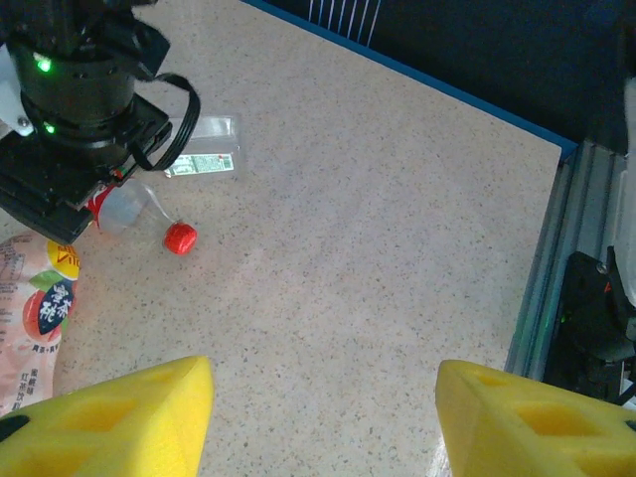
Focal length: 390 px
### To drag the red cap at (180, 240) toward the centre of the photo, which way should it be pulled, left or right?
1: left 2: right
2

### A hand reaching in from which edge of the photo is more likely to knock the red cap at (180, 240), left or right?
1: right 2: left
2

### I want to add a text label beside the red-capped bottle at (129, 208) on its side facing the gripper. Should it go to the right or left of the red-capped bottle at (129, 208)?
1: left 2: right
2

